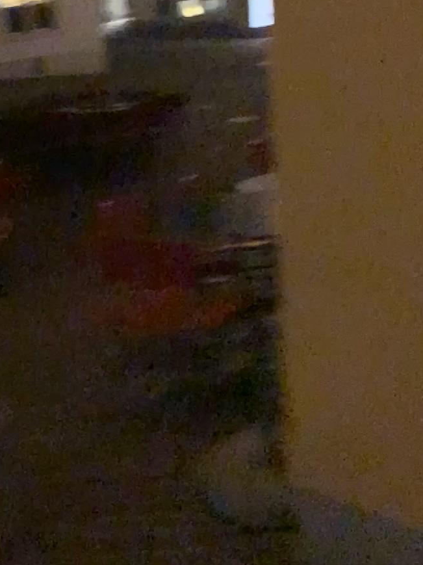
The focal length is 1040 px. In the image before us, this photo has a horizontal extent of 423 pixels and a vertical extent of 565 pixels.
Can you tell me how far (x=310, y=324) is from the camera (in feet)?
8.43

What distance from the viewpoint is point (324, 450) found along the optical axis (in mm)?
2652

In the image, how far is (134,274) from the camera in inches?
159

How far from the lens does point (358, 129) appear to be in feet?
7.57

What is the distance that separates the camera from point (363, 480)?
8.49 ft

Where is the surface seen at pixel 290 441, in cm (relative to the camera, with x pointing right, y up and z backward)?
(20, -41, -281)

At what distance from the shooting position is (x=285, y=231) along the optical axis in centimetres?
256

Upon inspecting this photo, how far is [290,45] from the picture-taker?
2365mm

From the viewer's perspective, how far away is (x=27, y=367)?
4754 millimetres

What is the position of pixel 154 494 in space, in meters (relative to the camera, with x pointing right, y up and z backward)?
(-0.19, -0.68, -3.48)

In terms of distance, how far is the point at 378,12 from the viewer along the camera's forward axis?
7.16ft

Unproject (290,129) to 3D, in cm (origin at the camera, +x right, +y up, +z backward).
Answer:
(19, 36, -243)
